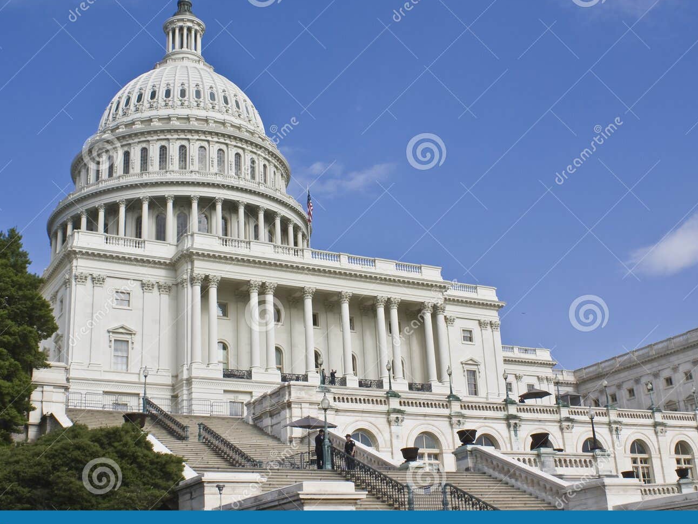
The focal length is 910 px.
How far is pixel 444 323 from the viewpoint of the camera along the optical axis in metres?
73.7

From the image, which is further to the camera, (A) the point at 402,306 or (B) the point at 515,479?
(A) the point at 402,306

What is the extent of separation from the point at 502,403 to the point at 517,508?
62.5 feet

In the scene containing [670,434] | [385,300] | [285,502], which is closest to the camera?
[285,502]

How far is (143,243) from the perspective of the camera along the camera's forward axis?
6606 centimetres

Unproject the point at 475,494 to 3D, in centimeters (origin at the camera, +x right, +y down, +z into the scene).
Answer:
(455, 835, 3289)

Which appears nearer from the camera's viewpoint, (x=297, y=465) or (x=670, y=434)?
(x=297, y=465)

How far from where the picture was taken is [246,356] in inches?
2615

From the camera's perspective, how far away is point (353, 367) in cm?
7129

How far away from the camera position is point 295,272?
67.6 metres

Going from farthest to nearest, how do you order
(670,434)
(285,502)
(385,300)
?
(385,300), (670,434), (285,502)

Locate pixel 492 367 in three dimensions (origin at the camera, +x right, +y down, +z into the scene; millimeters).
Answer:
(12014, 8836, 76156)

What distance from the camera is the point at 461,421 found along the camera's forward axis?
4753 centimetres

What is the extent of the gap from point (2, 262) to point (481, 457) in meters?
22.7

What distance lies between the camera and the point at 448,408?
47.9 meters

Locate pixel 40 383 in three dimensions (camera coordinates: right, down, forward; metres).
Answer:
(-13.90, 5.46, 41.09)

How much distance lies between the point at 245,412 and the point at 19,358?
612 inches

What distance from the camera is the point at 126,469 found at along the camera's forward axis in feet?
94.4

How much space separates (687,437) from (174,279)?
36258mm

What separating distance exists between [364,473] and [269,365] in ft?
107

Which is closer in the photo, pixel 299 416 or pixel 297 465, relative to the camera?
pixel 297 465

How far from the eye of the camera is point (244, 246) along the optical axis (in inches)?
2631

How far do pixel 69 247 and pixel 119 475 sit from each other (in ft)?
121
